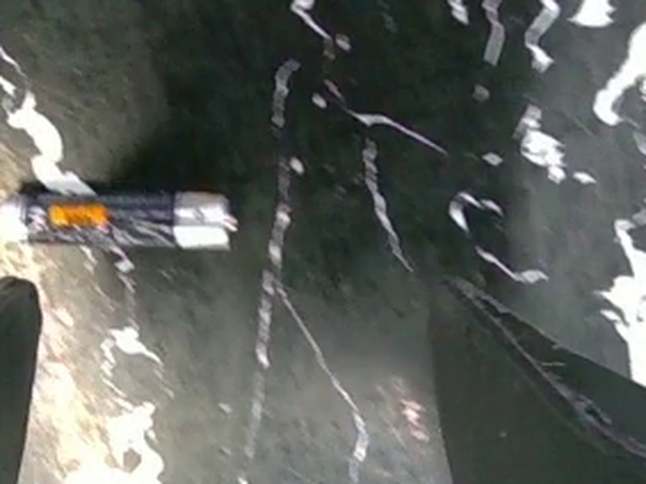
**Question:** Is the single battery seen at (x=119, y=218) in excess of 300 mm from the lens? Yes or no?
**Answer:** no

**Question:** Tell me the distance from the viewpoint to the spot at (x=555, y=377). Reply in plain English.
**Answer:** The spot at (x=555, y=377) is at a depth of 103 mm.

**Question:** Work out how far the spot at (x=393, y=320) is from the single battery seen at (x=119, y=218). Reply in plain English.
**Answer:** The actual distance between the spot at (x=393, y=320) and the single battery seen at (x=119, y=218) is close to 58 mm.

